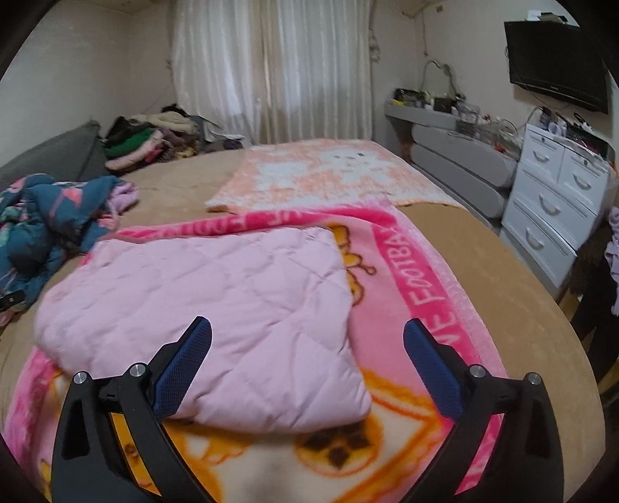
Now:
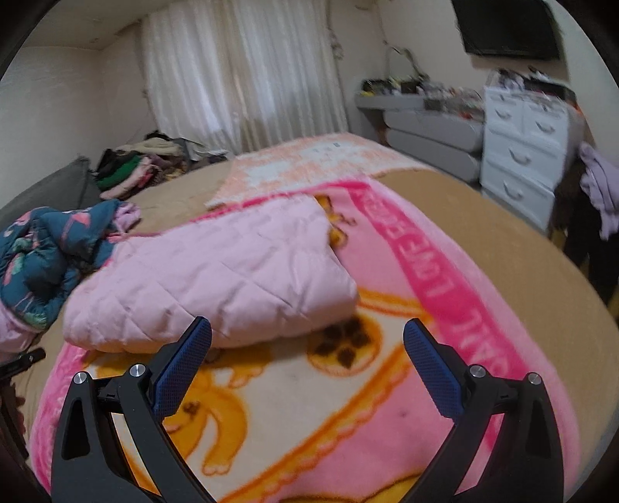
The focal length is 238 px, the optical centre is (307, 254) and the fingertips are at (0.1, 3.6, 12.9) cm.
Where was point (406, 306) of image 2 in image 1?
[416, 405]
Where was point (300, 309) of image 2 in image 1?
[295, 421]
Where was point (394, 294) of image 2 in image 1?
[405, 386]
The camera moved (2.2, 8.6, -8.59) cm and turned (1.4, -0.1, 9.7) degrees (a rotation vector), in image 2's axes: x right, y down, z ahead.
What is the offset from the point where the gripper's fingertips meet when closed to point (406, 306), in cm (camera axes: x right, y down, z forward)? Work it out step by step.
Same point in image 1: (416, 405)
Lens distortion: too large to triangulate
Depth by eye ≈ 29.6 cm
Right of the camera ≈ 13.3 cm
Down from the camera ≈ 7.0 cm
Offset = (right, down, depth) − fingertips = (13.3, 7.0, 29.6) − (0.1, 3.6, 12.9) = (13.2, 3.4, 16.7) cm
Would closing now pinch that exact spot? no
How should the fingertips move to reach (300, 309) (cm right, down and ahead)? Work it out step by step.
Same point in image 1: (295, 421)
Lens distortion: too large to triangulate
Depth by eye ≈ 24.9 cm
Right of the camera = (x − centre x) × depth / focal length = (300 − 307) × 24.9 / 238 = -0.7 cm
Down from the camera = (y − centre y) × depth / focal length = (309 − 254) × 24.9 / 238 = 5.8 cm
Offset = (right, down, depth) − fingertips = (-0.7, 5.8, 24.9) − (0.1, 3.6, 12.9) = (-0.8, 2.2, 12.0) cm
Would closing now pinch that exact spot? no
